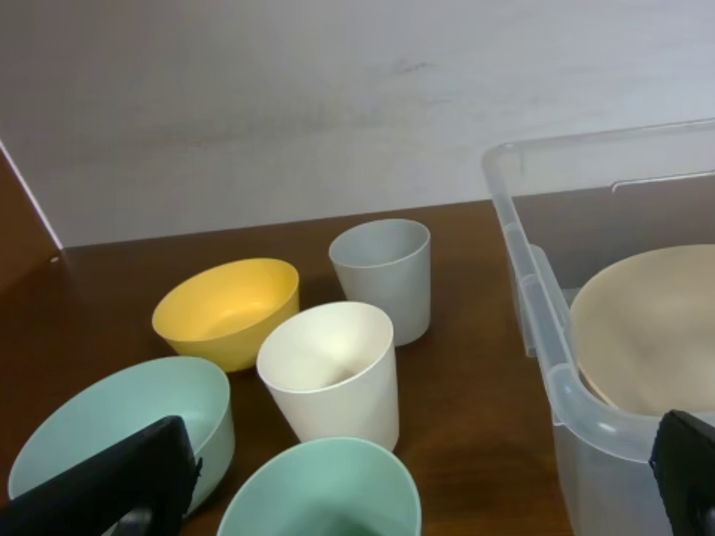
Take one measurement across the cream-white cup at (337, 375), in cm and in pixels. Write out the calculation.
True size ≈ 7.2 cm
Opposite edges: (259, 375), (395, 375)
Apparent size = 395 − 259 = 136 px
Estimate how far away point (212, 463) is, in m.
0.27
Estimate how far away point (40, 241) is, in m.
0.64
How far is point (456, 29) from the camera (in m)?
0.53
